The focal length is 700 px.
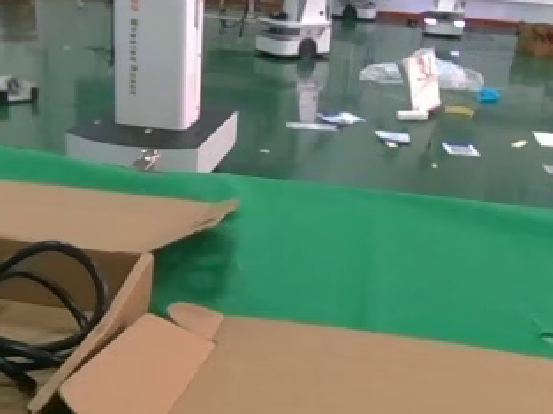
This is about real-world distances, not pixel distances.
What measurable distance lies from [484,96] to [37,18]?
3981 mm

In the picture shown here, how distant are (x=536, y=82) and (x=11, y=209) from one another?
204.15 inches

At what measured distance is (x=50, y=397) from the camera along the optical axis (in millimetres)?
336

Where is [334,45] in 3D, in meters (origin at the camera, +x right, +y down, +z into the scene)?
(0.496, -1.381, 5.892)

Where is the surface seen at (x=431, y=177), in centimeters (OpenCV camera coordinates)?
(70.7, -13.4, 317.4)

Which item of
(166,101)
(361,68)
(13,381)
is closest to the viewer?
(13,381)

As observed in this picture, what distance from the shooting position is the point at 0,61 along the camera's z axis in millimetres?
4866

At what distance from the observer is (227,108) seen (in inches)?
120.21

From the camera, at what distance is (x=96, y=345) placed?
0.384 meters

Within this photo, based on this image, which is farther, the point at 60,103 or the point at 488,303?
the point at 60,103

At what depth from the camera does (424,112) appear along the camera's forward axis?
4.186m

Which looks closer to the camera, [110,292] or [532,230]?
[110,292]

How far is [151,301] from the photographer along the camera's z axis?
0.529 meters

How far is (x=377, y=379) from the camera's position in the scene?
42.8 centimetres

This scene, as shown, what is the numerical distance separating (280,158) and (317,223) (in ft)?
8.554

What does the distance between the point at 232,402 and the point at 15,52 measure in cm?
535.4

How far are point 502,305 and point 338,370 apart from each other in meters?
0.193

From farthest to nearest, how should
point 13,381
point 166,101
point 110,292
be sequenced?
point 166,101, point 110,292, point 13,381

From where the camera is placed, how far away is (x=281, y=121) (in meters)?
3.845

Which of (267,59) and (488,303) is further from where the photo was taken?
(267,59)

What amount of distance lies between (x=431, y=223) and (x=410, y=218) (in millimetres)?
23

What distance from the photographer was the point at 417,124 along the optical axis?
12.970 ft

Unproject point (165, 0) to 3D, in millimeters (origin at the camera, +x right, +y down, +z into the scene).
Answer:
(-399, -739, 2457)
